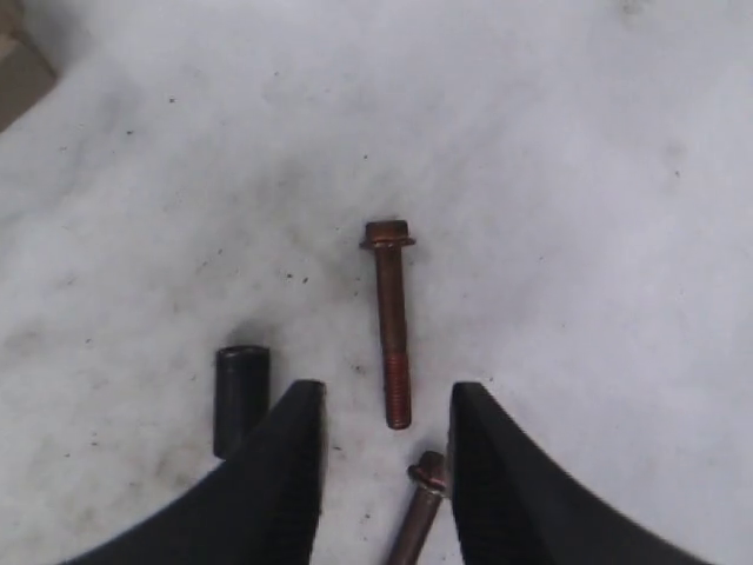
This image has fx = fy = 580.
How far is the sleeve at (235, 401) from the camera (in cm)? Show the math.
Real size ≈ 1.7 cm
Endpoints: (214, 401), (268, 401)
Size in pixels = 268 − 214 = 54 px
Distance = focal length × real size / size in pixels = 580 × 1.7 / 54 = 18.3 cm
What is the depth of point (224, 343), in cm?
19.4
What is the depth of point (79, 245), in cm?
18.4
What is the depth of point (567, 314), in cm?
22.4
